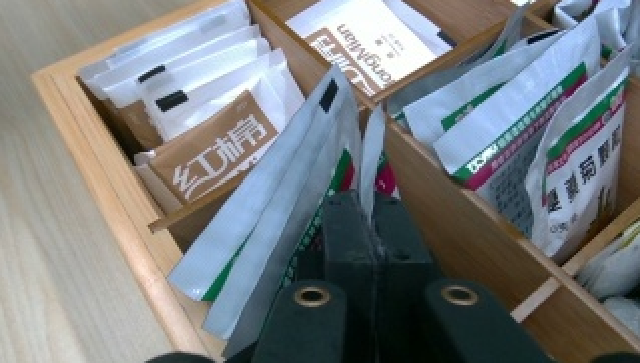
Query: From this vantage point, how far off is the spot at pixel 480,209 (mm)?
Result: I'd say 109 millimeters.
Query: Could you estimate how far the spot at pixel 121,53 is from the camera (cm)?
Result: Looks like 14.6 centimeters.
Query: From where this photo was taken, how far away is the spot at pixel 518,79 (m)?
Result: 0.119 meters, roughly.
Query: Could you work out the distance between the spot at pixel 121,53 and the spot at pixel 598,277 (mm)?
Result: That's roughly 167 millimeters.
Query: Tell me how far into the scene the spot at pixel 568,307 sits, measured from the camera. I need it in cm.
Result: Close to 10.0 centimeters.
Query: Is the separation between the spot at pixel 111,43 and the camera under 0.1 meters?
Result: nope
